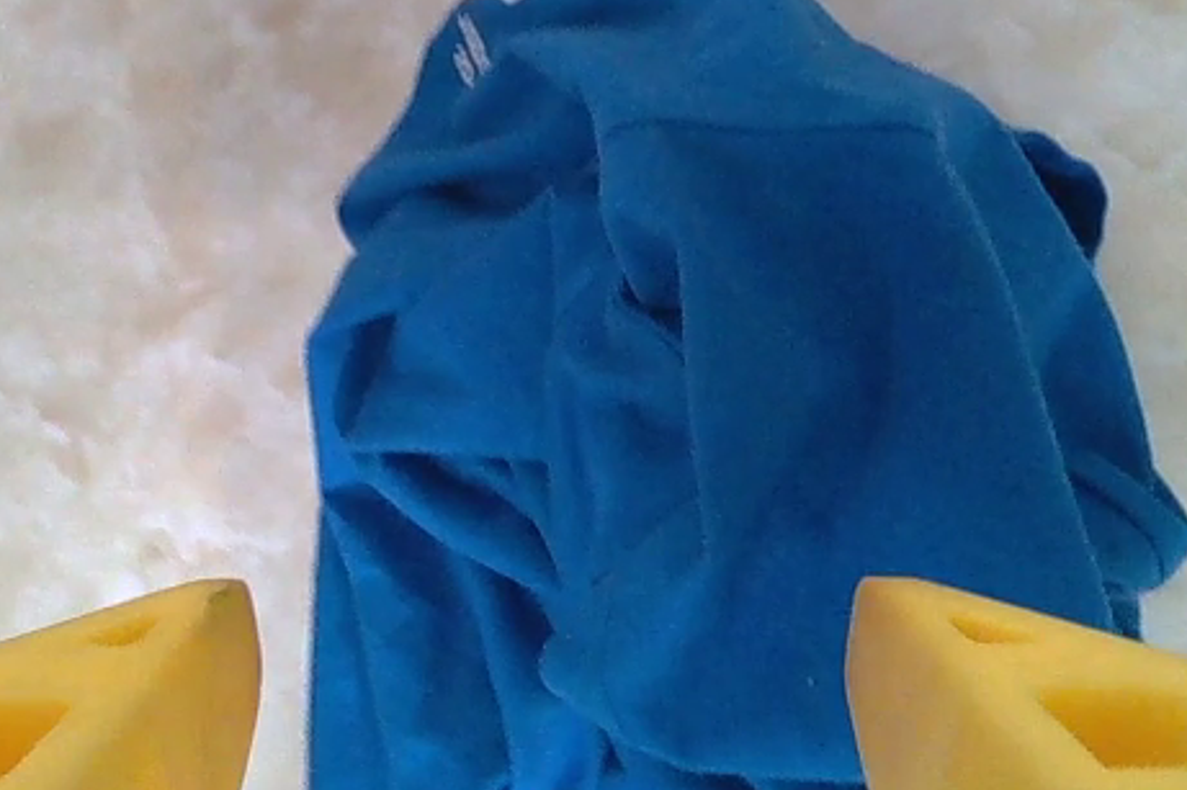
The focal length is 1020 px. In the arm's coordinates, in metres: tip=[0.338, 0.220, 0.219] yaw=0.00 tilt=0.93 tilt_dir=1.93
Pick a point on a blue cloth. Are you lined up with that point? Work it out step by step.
Blue cloth: at (714, 325)
Spot straight below the gripper: (767, 644)
Error right in the picture ≈ -0.002 m
Error up in the picture ≈ 0.050 m
Picture right, in the arm's axes = (cos(yaw), sin(yaw)) = (cos(0.00), sin(0.00)) = (1.000, 0.000)
Picture up, in the arm's axes = (-sin(yaw), cos(yaw)) = (0.000, 1.000)
Move = error right × picture right + error up × picture up = -0.002 × (1.000, 0.000) + 0.050 × (0.000, 1.000) = (-0.002, 0.050) m
Target = tip + move = (0.338, 0.220) + (-0.002, 0.050) = (0.336, 0.270) m
Length of the move = √((-0.002)² + 0.050²) = 0.050 m
Lined up (within 0.02 m)? 0.050 ≥ 0.02, so no
